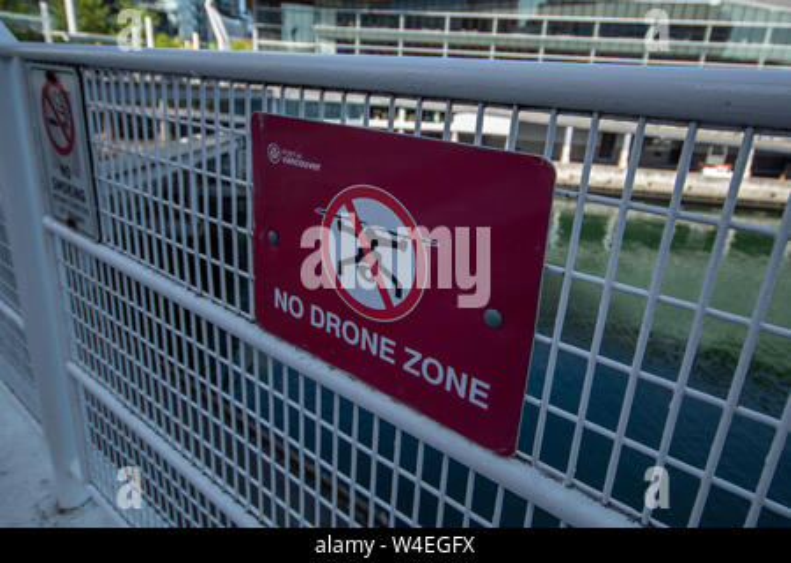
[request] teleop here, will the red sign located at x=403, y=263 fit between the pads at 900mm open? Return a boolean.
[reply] True
